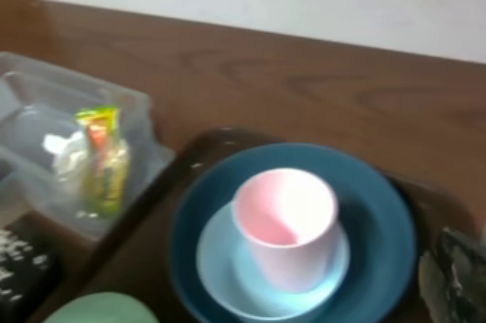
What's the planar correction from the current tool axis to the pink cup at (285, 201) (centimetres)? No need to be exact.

It's 8 centimetres right and 16 centimetres down in the gripper's frame.

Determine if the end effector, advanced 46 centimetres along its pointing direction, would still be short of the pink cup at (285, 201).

no

